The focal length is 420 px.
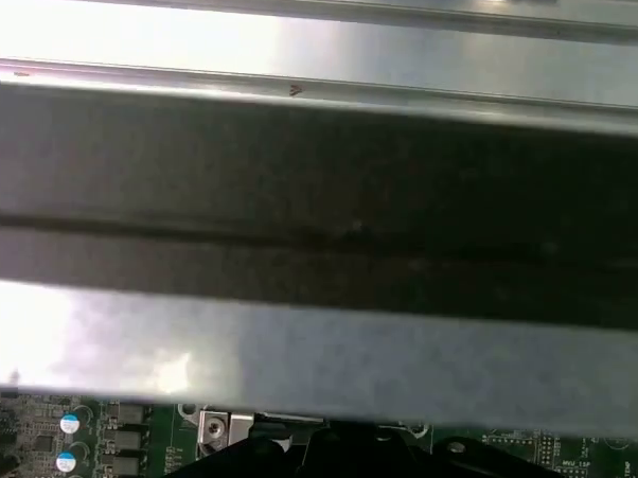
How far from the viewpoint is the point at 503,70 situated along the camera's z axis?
0.663ft

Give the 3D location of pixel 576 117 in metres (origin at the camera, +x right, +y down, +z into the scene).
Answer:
(0.123, -0.058, 0.201)

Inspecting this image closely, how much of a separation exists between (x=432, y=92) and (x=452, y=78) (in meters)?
0.012

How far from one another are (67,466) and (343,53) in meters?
0.214

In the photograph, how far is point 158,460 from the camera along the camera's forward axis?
0.556 ft

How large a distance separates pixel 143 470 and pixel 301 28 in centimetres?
20.9

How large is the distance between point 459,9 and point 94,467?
26.3 cm

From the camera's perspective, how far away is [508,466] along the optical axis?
9.6 cm

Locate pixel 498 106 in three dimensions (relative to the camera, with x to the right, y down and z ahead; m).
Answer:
(0.086, -0.063, 0.201)

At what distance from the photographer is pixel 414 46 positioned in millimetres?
203

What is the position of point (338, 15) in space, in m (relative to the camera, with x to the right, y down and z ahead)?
(0.009, -0.108, 0.204)

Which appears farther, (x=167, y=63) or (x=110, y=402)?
(x=167, y=63)

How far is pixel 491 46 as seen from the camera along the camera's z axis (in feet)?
0.666

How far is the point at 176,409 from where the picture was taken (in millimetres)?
171

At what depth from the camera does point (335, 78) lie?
202mm

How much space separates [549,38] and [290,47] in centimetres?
12.5

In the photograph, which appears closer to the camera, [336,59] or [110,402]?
[110,402]

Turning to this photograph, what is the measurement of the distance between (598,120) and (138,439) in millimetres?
250

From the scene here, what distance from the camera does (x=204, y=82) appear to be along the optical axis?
20.3 centimetres

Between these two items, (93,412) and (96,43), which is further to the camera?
(96,43)

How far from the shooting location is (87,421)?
0.553 feet
